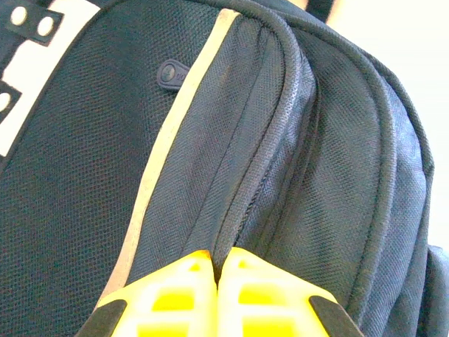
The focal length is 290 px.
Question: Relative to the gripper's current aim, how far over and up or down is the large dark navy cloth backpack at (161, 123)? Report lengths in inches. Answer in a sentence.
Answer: To aim the arm at the large dark navy cloth backpack, jog it 1.0in to the left and 1.2in up.

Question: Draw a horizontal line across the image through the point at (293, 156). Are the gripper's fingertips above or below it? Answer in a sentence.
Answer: In the image, the gripper's fingertips are below the point at (293, 156).

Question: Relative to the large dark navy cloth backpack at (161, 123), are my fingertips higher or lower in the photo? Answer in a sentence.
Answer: In the photo, the fingertips appear lower than the large dark navy cloth backpack at (161, 123).

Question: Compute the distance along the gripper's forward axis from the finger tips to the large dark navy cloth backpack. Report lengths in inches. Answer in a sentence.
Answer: Counting only the direction the gripper points, the large dark navy cloth backpack is ahead of the jaw tips by 2.1in.

